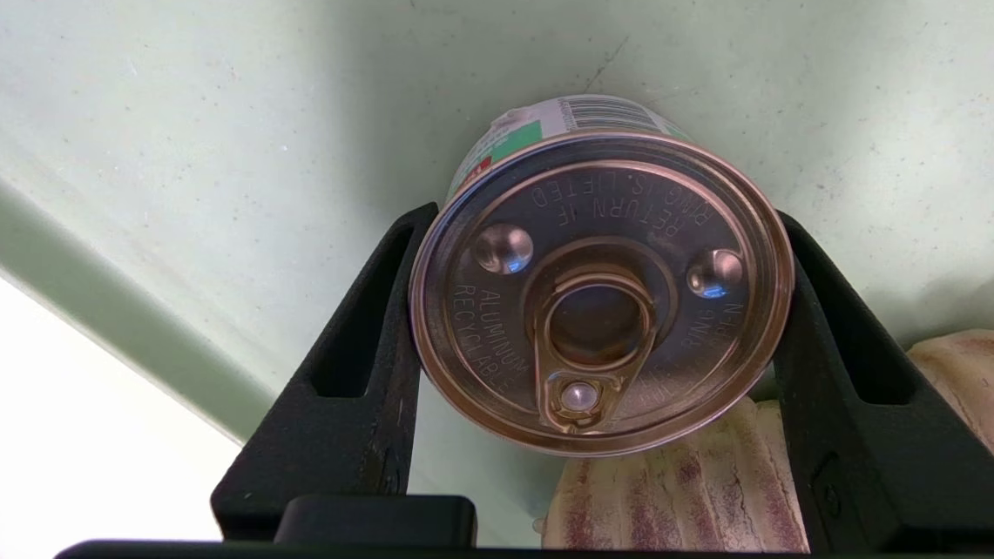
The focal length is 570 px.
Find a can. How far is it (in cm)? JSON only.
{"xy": [602, 274], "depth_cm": 9.3}
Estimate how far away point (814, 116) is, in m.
0.119
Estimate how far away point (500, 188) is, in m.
0.090
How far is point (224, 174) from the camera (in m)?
0.120
